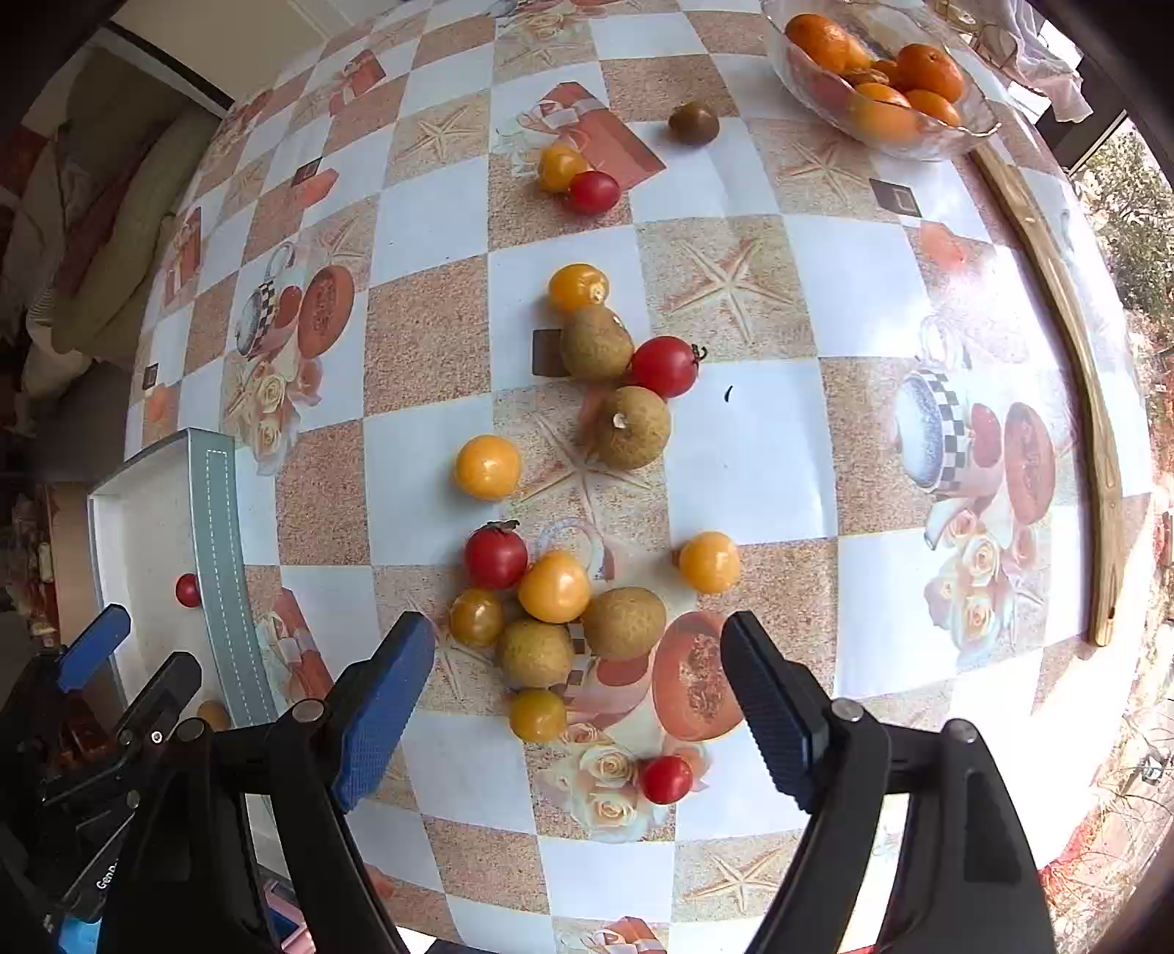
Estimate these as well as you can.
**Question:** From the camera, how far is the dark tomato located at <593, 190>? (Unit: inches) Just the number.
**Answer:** 5.8

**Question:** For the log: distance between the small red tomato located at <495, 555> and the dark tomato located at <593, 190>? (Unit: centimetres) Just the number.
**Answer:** 14.5

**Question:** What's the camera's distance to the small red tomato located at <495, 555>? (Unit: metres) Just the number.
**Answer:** 0.151

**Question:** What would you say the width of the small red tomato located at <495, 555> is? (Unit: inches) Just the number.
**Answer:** 0.9

